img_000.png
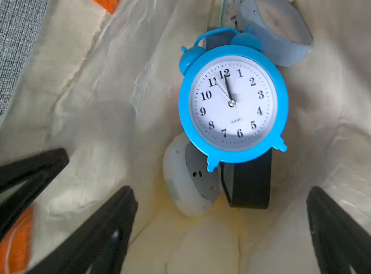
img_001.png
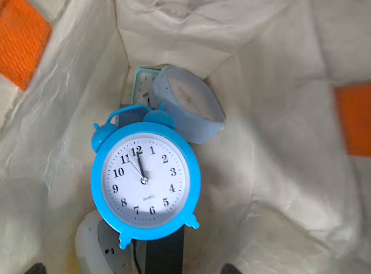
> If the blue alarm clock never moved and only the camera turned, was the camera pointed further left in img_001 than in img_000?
No.
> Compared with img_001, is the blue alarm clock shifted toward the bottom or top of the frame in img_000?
Top.
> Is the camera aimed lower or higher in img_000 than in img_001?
Lower.
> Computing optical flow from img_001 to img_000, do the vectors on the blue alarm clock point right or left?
Right.
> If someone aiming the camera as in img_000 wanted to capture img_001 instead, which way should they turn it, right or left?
Right.
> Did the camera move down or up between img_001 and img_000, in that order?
Down.
